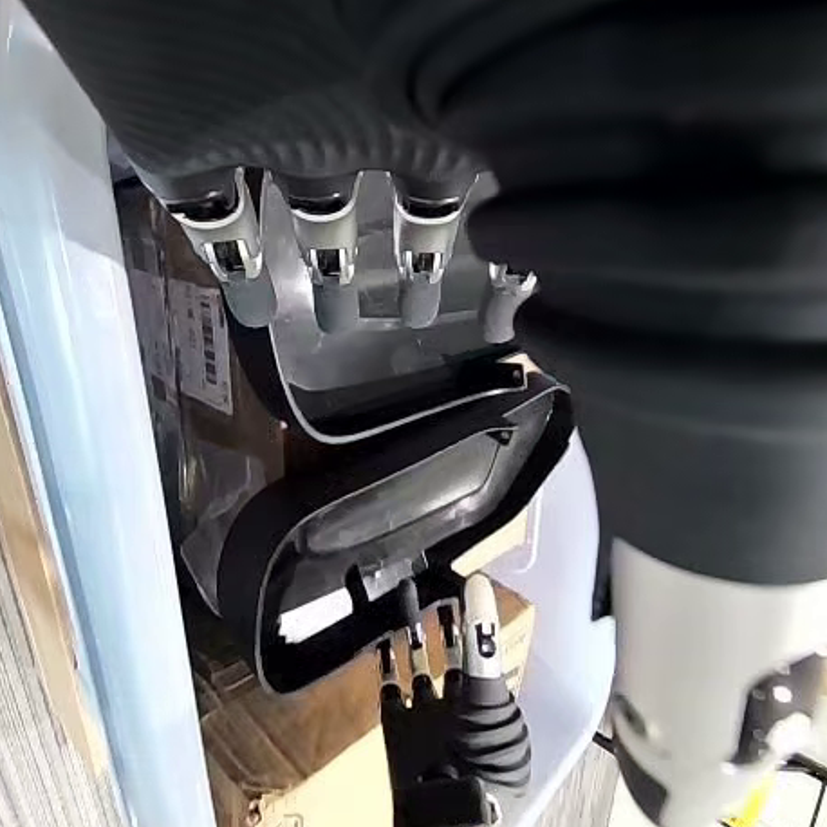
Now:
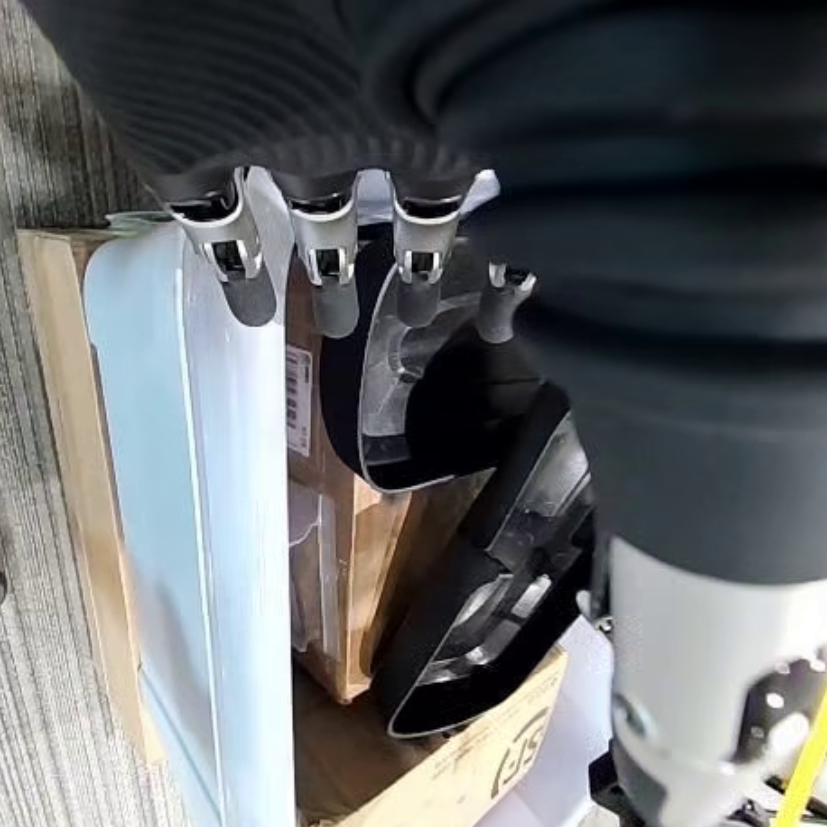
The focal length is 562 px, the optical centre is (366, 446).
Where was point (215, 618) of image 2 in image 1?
[80, 568]
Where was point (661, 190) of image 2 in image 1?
on the gripper
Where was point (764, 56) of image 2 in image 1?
on the gripper
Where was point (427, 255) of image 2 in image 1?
on the gripper
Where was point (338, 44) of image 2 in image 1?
on the gripper
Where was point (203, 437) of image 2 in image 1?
[24, 325]
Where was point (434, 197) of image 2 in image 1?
on the gripper
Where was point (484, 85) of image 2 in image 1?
on the gripper
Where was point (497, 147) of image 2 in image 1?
on the gripper
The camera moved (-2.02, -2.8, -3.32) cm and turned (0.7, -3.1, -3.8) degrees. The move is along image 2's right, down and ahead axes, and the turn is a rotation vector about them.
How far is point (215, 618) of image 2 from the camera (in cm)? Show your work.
Same point in image 1: (80, 568)
Lens distortion: small
With the camera's turn undone = (80, 568) rotated by (-0.7, 3.1, 3.8) degrees = (109, 554)
Shift in x = 109 - 215 = -106 px
Pixels from centre = 109 - 366 = -257 px
Depth = (focal length · move right - pixels from centre · move ahead) / shift = (562 · (-2.02) - (-257) · (-3.32)) / (-106) = (-1135.24 - 853.24) / (-106) = -1988.48 / (-106) = 18.8 cm
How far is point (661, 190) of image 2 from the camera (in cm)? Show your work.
Same point in image 1: it moves with the camera, so can't triangulate
Estimated depth ≈ 4.5 cm
